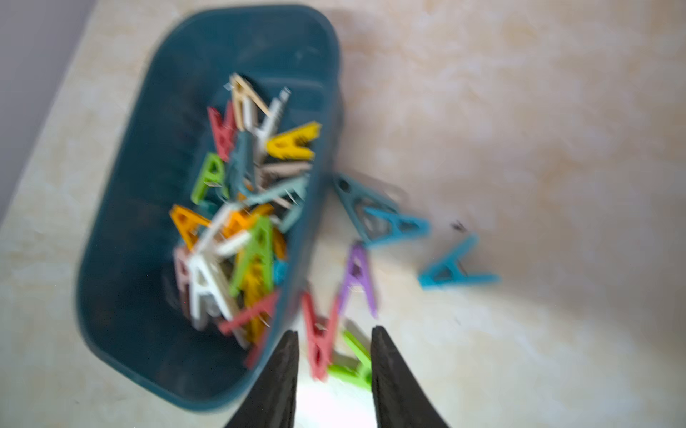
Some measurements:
* **the red clothespin @ column 320, row 337 L-R distance from jaws:** 0.013m to the left
* **end effector centering move for the green clothespin @ column 358, row 376:** 0.014m to the right and 0.083m down
* **approach-axis distance from the fingertips to the green pin @ column 258, row 248:** 0.085m
* **forward end effector travel left to the red clothespin @ column 320, row 337:** 0.054m
* **end effector to the green clothespin @ column 358, row 376 axial:** 0.038m
* **L/R of the green pin @ column 258, row 248 w.r.t. gripper:** left
